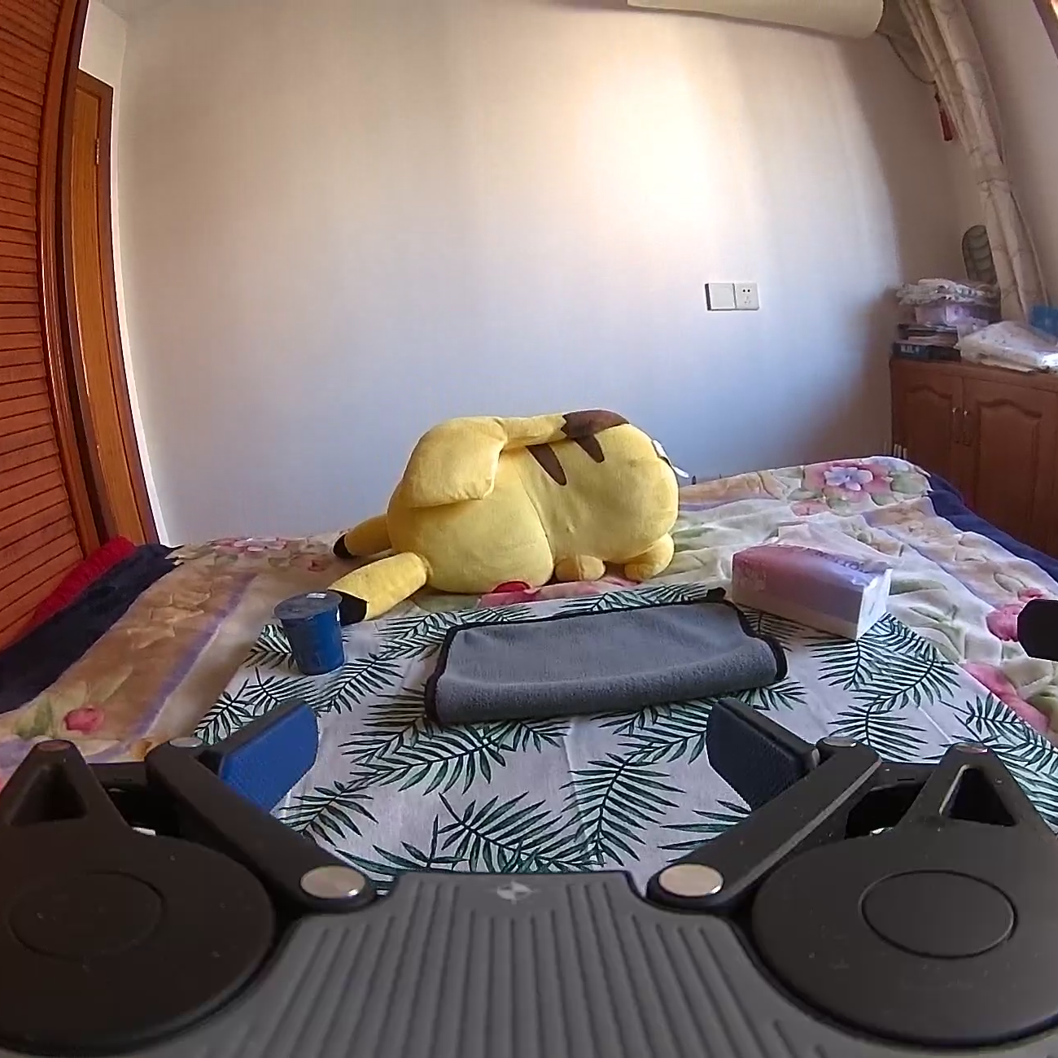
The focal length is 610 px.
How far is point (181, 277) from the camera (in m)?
1.545
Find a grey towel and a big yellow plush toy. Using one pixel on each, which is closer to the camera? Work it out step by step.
Grey towel: pixel (625, 644), depth ≈ 54.9 cm
Big yellow plush toy: pixel (494, 501), depth ≈ 74.7 cm
Depths: 54.9 < 74.7
Closer: grey towel
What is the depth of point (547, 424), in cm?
77.9
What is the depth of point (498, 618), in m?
0.652
